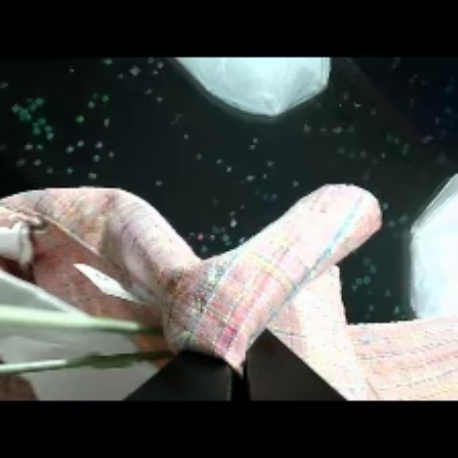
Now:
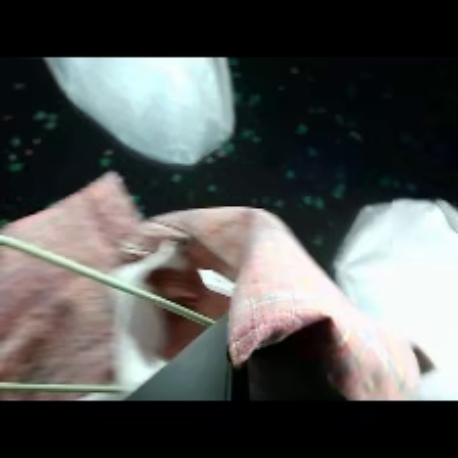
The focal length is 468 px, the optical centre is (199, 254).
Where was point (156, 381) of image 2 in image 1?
on the gripper
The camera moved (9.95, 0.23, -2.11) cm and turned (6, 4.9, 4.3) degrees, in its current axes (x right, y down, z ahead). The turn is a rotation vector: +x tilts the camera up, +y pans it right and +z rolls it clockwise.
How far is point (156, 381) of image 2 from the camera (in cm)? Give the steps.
In image 1: it moves with the camera, so can't triangulate
Estimated depth ~ 11.2 cm
